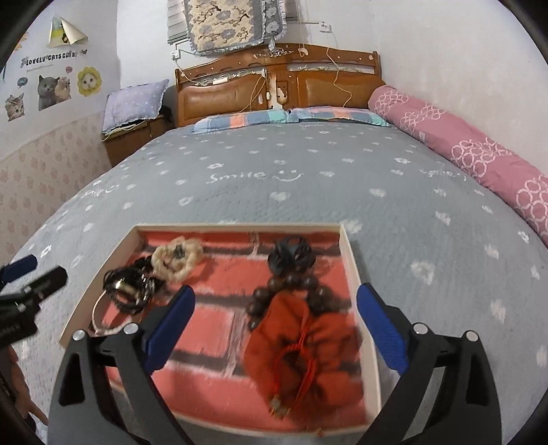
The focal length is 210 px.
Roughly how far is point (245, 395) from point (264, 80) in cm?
180.2

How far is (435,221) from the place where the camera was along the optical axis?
304 millimetres

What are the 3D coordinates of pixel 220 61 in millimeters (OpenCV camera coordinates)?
(-462, -1398, 1361)

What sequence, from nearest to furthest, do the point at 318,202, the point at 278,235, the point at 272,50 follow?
the point at 278,235 < the point at 318,202 < the point at 272,50

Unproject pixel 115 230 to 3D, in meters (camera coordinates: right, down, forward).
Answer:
(-0.338, 0.012, 0.357)

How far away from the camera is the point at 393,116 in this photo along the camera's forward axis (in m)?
1.047

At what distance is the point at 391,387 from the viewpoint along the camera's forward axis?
0.405ft

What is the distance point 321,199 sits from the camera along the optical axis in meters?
0.397

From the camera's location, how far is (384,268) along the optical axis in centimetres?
24.1

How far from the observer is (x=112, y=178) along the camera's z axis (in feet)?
2.163

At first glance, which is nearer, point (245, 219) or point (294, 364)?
point (294, 364)

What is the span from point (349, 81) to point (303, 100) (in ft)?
1.381

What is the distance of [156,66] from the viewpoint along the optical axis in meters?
1.345

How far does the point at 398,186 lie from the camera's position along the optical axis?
0.423 meters

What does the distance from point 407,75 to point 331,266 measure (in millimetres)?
1581

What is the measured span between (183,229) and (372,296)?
275 millimetres

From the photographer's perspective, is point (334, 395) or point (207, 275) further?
point (207, 275)

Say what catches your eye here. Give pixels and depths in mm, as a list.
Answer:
- pouch (302,346): 135 mm
